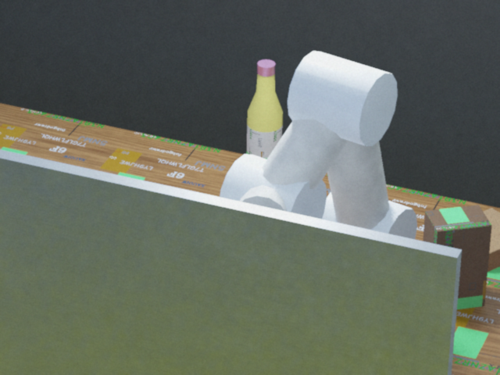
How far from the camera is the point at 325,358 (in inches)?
108.90

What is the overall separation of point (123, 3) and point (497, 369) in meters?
1.269

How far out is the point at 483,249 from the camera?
331.4 centimetres

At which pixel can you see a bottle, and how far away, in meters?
[264, 113], 3.593 meters

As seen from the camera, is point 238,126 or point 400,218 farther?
point 238,126

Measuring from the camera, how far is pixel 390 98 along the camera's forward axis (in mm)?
3015

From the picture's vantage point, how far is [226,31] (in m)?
4.076

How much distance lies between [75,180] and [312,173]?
40.4 centimetres

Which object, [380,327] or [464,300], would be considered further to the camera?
[464,300]

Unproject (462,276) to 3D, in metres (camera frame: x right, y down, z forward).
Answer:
(0.334, 0.140, 3.332)

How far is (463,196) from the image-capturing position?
4060mm

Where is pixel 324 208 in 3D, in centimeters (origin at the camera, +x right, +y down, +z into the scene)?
(10.9, 3.1, 310.6)

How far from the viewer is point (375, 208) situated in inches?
123.50

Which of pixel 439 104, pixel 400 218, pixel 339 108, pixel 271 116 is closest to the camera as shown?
pixel 339 108

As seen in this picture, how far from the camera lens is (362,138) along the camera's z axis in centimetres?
297.6

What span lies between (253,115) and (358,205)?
524 mm

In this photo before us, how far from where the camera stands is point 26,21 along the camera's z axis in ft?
13.901

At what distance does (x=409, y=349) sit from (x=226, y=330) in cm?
25.4
